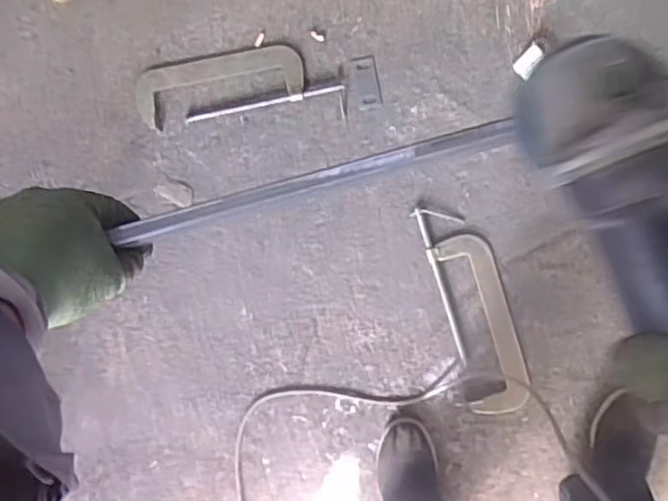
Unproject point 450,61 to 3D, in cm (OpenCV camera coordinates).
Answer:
(22.1, -35.9, 127.4)

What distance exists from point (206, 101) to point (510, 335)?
73.4cm

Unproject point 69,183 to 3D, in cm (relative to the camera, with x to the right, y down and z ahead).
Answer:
(-53.1, -13.4, 134.8)

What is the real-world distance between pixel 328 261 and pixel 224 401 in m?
0.330

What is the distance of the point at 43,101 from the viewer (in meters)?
1.399

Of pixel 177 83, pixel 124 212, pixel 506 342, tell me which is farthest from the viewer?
pixel 177 83

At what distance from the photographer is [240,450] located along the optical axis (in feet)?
4.154

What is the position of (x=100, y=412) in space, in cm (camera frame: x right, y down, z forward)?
(-46.0, 31.9, 132.1)

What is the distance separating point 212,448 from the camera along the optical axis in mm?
1269

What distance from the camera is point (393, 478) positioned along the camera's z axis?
3.920 ft

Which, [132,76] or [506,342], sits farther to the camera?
[132,76]

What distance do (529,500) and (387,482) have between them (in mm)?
257

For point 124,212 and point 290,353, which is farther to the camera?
point 290,353

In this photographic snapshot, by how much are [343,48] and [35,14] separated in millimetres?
670

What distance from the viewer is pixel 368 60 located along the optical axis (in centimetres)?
129.1

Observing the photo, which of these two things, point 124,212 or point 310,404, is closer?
point 124,212

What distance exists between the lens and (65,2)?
135.8 centimetres

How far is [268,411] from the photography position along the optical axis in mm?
1270

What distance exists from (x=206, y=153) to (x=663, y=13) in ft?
2.905

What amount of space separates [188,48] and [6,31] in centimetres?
42.2

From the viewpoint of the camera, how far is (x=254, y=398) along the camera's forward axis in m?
1.272

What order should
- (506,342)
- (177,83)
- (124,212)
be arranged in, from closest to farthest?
(124,212), (506,342), (177,83)

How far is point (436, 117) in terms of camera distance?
1262 millimetres
